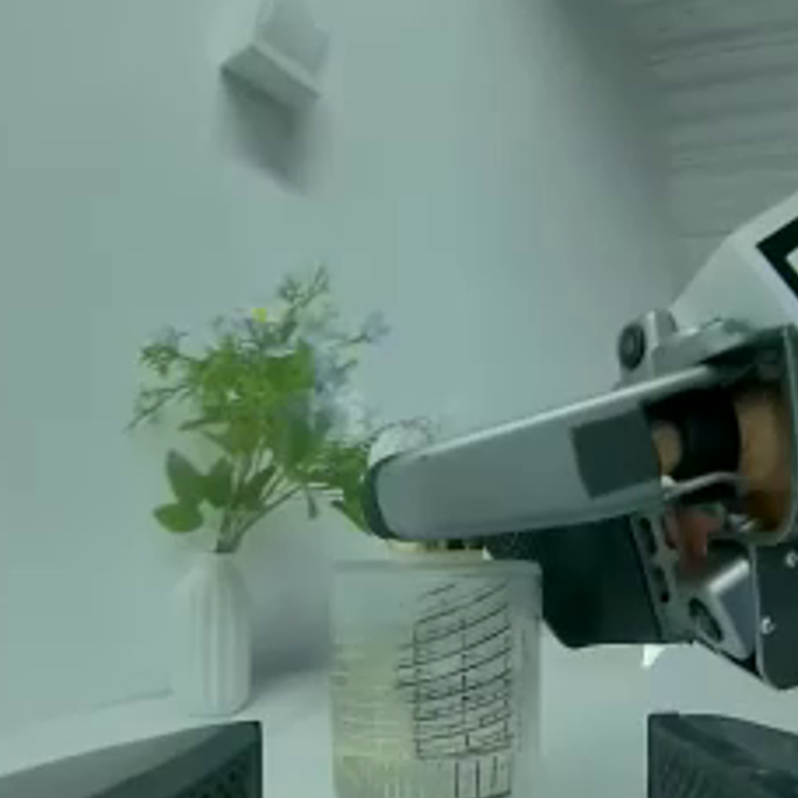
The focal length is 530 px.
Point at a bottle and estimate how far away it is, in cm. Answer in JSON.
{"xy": [439, 691], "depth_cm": 13.9}
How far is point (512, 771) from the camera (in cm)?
14.4
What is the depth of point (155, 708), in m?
0.363
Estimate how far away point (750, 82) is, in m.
1.769
